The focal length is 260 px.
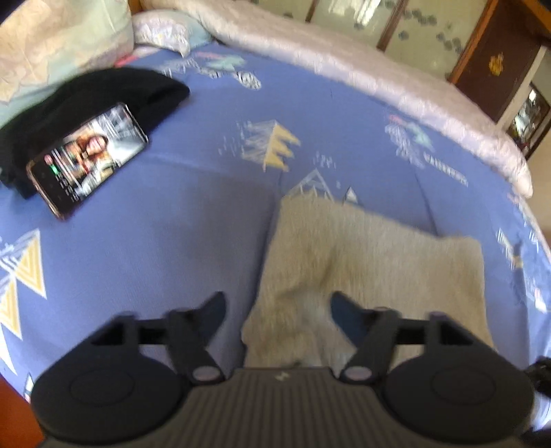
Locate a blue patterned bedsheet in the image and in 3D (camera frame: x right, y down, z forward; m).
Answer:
(172, 248), at (-0.097, 0.010, 0.212)

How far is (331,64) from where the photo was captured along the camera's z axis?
2.200 feet

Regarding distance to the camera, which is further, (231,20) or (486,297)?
(231,20)

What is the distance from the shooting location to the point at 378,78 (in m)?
0.69

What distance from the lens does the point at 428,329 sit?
7.3 centimetres

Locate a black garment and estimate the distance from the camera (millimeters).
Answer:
(103, 100), 237 millimeters

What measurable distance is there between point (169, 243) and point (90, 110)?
0.21 m

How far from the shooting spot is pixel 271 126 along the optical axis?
1.282 feet

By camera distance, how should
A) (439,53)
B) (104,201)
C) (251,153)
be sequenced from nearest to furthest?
(104,201) → (251,153) → (439,53)

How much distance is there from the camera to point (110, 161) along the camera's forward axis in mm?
239

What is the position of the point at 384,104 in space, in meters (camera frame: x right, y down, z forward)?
(0.333, -0.430, 0.705)

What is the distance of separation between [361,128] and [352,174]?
19.7cm

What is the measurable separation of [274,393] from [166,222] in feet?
0.69

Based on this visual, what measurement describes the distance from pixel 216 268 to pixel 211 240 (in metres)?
0.03

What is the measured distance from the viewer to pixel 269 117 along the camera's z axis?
16.08 inches

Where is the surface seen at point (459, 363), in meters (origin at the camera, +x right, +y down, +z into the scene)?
(0.050, 0.036, 0.053)

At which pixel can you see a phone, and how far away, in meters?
[89,159], 0.216 meters

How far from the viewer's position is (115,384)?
0.150 feet

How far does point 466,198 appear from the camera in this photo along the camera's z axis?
1.575 feet

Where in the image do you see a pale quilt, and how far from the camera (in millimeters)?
(378, 76), 702 millimeters

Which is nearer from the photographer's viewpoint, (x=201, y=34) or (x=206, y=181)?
(x=206, y=181)
